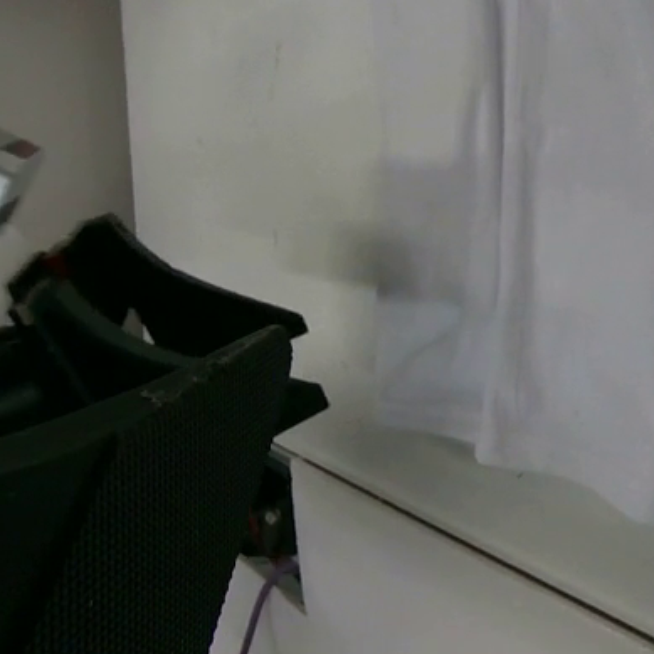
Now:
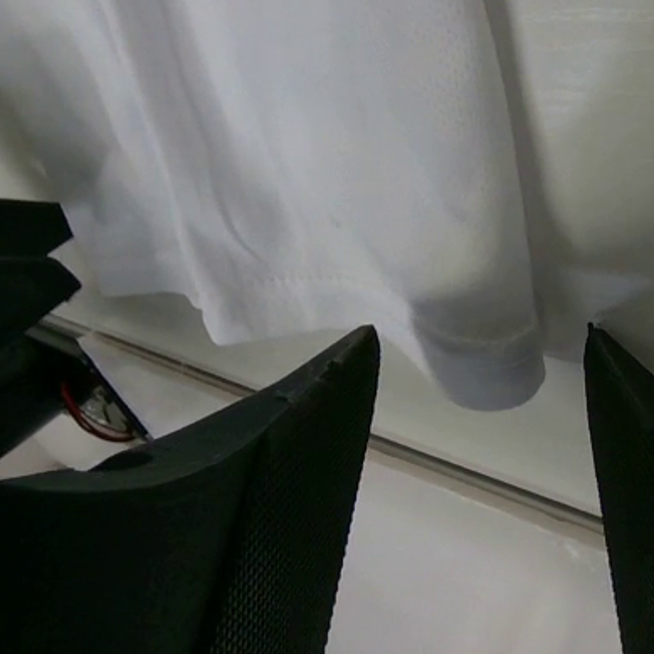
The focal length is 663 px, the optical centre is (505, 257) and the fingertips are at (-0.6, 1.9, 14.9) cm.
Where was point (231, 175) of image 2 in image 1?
[526, 367]
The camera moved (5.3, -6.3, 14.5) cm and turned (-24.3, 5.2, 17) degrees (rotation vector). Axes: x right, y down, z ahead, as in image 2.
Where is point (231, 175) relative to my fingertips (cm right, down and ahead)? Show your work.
Match in image 1: (526, 367)
Lens distortion: small
Without the rotation = (526, 367) rotated by (24.3, -5.2, -17) degrees = (455, 83)
Shift in x = 455 - 231 = 224 px
Pixels from centre = 455 - 505 = -50 px
Depth = (focal length × move right - pixels from centre × move ahead) / shift = (663 × 5.3 - (-50) × 14.5) / 224 = (3513.9 - (-725)) / 224 = 4238.9 / 224 = 18.9 cm
Right of the camera = (x - centre x) × depth / focal length = (231 - 505) × 18.9 / 663 = -7.8 cm
Down from the camera = (y - centre y) × depth / focal length = (175 - 257) × 18.9 / 663 = -2.3 cm
Offset = (right, down, depth) - fingertips = (-7.8, -2.3, 18.9) - (-0.6, 1.9, 14.9) = (-7.2, -4.2, 4.0) cm
Is that point where the fingertips would close? no
